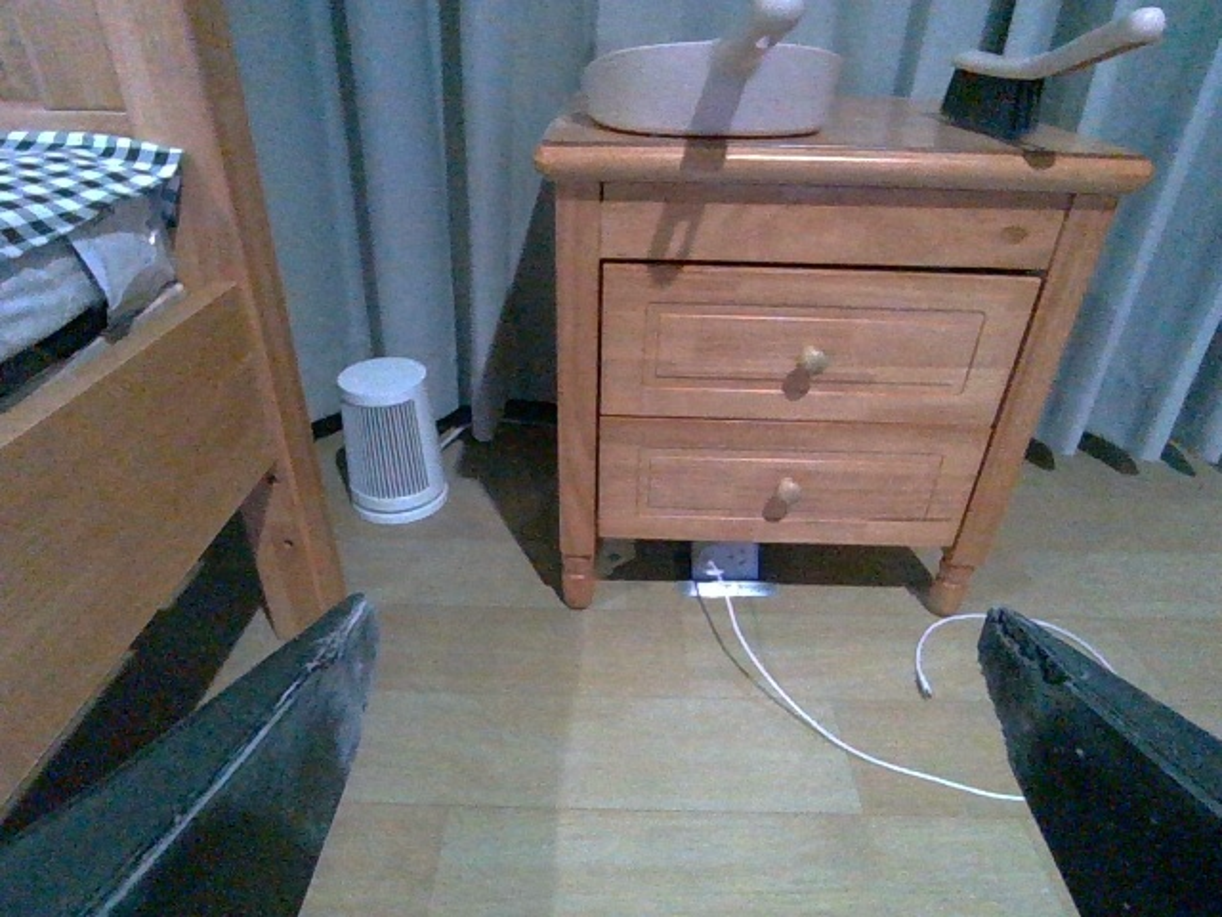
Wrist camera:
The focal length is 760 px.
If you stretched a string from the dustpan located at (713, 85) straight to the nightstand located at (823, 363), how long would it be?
approx. 25 cm
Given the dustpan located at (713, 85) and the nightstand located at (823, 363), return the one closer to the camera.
the dustpan
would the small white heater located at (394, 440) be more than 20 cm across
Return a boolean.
false
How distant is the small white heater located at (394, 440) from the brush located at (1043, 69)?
approx. 74 cm
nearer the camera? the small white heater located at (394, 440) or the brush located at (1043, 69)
the brush
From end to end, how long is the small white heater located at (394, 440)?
approx. 21 cm
